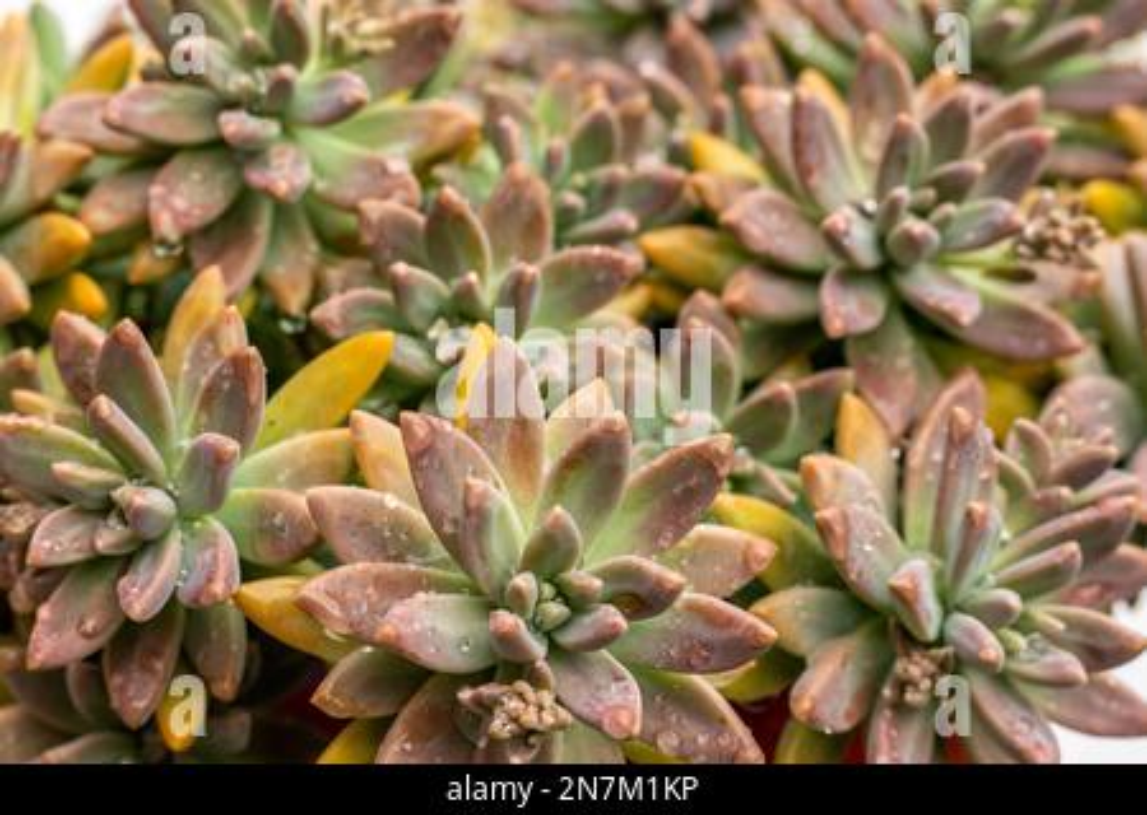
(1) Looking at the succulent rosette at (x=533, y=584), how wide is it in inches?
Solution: 3.1 inches
